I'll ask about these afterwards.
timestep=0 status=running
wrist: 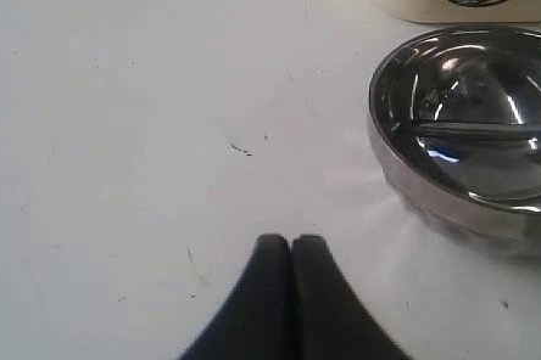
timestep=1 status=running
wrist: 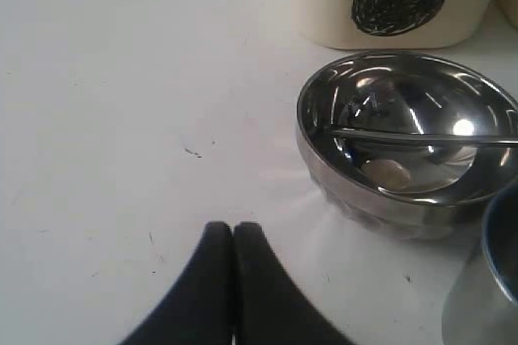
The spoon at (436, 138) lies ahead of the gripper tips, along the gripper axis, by 0.14 meters.
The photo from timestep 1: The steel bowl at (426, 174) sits 0.17 meters from the gripper's fingertips.
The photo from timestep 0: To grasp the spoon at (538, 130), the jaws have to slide right.
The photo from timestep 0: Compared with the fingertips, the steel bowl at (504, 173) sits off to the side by 0.10 meters right.
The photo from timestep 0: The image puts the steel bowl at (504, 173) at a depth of 0.27 meters.
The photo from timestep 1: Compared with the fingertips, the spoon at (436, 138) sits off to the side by 0.11 meters right.
